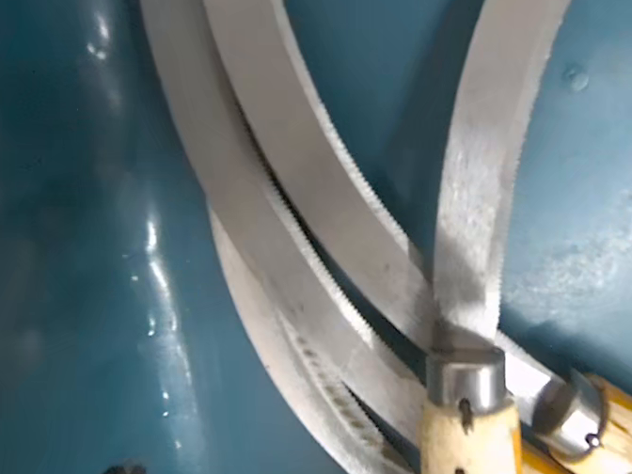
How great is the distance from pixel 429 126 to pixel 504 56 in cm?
2.5

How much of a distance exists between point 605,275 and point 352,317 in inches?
2.40

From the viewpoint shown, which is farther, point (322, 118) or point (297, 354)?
point (297, 354)

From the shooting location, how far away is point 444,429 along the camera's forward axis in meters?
0.13

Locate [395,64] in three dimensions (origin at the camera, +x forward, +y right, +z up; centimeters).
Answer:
(13.1, 1.7, 3.5)

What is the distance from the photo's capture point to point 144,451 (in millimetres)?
170

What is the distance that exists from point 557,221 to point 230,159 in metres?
0.07

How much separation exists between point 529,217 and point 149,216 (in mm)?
89

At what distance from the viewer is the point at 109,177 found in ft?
0.48

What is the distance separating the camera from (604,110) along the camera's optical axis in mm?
130

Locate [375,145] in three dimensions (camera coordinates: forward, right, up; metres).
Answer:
(0.140, 0.014, 0.020)

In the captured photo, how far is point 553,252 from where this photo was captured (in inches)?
5.73

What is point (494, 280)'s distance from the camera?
13.2cm

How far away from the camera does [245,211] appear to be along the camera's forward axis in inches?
5.70

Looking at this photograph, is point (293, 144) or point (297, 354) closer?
point (293, 144)

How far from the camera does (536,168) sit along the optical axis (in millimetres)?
137

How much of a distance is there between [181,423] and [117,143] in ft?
0.23

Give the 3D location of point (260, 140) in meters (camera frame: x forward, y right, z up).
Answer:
(0.134, -0.011, 0.020)

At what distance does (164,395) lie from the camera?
17.2cm

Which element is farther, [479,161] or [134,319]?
[134,319]

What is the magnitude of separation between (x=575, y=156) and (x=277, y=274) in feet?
0.24
